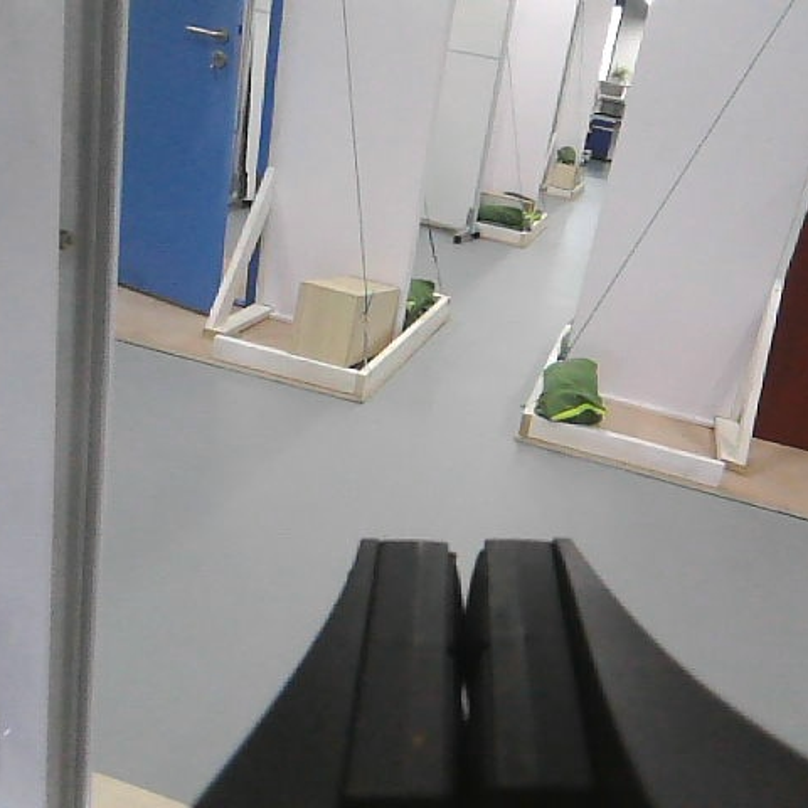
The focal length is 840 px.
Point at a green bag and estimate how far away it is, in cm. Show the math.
Pixel: (569, 391)
Endpoints: (542, 392), (598, 392)
Size in pixels = 598 - 542 = 56 px
Actual size ~ 18.0 cm
Distance from the camera = focal length * actual size / size in pixels = 840 * 18.0 / 56 = 270.0 cm
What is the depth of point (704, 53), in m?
2.66
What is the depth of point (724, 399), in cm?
298.5
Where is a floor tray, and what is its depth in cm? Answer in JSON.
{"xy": [627, 451], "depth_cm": 259.0}
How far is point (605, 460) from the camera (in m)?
2.59
